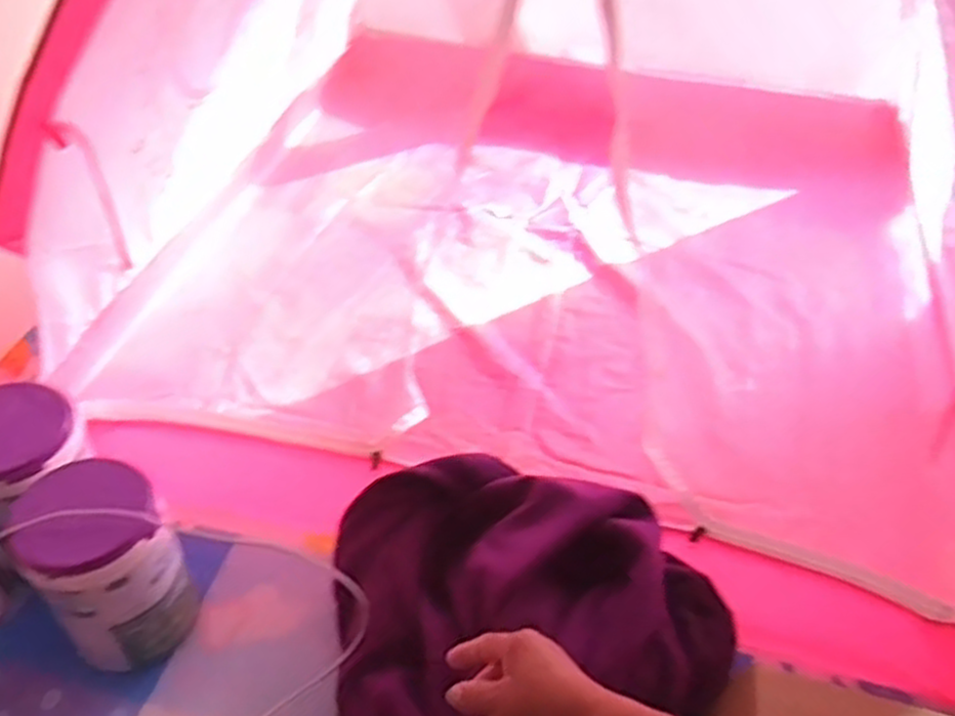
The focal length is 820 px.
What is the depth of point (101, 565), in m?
0.745
